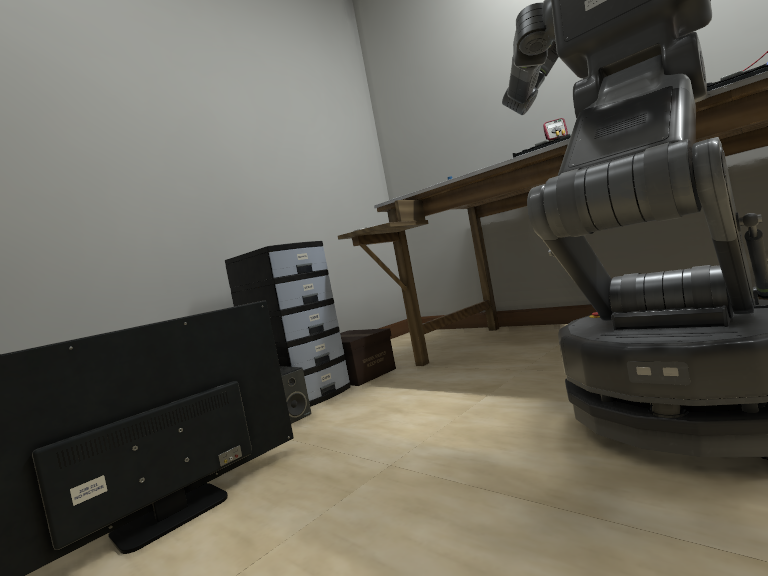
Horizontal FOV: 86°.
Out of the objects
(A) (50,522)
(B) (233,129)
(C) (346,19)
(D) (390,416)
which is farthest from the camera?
(C) (346,19)

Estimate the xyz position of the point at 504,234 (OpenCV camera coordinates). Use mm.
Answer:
(729, -324, 2509)

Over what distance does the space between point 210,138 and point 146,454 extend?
1.665 m

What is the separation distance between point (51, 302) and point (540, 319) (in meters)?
2.347

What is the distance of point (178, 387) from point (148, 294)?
3.201 feet

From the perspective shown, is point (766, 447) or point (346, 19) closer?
point (766, 447)

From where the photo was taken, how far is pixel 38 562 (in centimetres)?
81.5

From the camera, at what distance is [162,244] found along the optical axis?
6.206 ft

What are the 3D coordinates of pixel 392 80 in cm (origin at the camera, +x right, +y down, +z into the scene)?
(5.9, -144.2, 288.0)

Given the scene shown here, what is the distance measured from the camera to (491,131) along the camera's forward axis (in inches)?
96.89

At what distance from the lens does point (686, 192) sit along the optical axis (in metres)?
0.618

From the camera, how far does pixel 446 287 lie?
285.2cm

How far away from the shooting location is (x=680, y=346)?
0.776 meters

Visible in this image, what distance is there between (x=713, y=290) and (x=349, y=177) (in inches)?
89.45

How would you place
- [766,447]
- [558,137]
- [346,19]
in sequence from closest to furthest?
[766,447]
[558,137]
[346,19]

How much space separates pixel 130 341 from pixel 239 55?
193.6 centimetres

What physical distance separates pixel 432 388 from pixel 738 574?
1095 millimetres

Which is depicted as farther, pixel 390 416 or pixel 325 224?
pixel 325 224

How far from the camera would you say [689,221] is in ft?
6.231

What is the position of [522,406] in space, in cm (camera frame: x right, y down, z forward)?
(42.4, 36.3, 126.9)

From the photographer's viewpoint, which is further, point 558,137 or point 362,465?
point 558,137

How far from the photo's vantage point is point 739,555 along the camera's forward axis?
586 mm

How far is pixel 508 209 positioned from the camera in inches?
93.34
